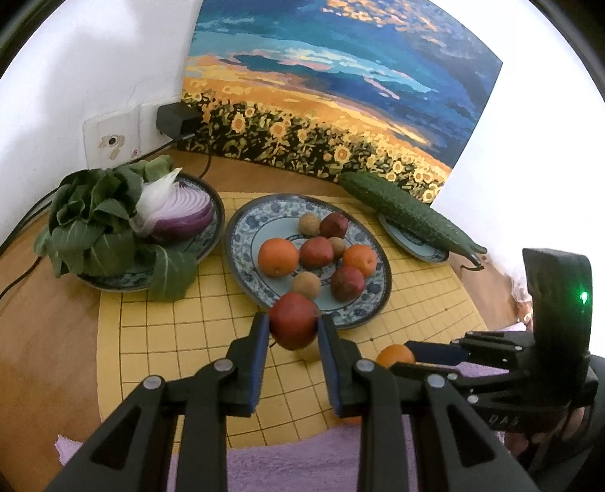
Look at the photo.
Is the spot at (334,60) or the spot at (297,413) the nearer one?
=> The spot at (297,413)
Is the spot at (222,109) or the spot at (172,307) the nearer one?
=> The spot at (172,307)
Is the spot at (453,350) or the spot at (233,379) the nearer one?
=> The spot at (233,379)
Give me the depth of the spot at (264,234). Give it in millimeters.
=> About 247 millimeters
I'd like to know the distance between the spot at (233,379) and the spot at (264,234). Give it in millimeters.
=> About 187 millimeters
